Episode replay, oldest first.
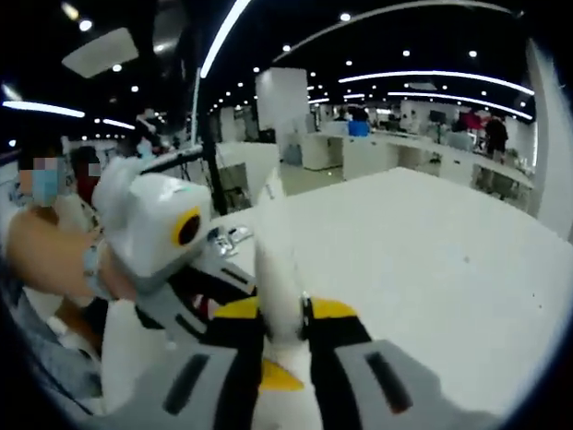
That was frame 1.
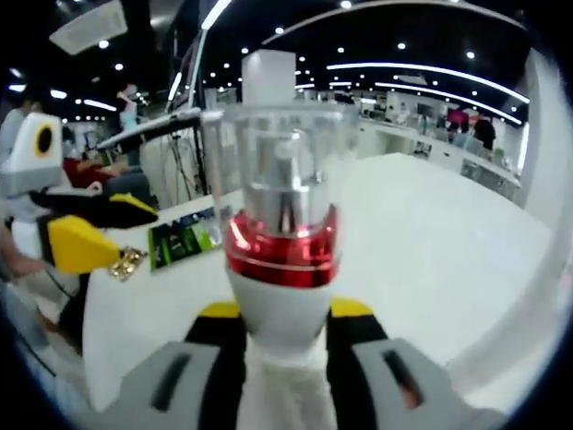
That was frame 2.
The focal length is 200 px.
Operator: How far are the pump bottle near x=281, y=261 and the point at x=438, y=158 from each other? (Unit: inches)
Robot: 86.8
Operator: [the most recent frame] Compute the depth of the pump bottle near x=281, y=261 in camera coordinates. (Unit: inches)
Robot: 2.2
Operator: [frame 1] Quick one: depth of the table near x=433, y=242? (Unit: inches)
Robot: 11.9
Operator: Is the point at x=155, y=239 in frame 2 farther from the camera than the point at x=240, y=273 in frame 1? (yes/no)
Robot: yes
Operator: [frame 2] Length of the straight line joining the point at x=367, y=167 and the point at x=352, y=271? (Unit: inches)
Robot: 17.9
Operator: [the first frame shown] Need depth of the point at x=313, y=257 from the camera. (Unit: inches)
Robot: 12.5
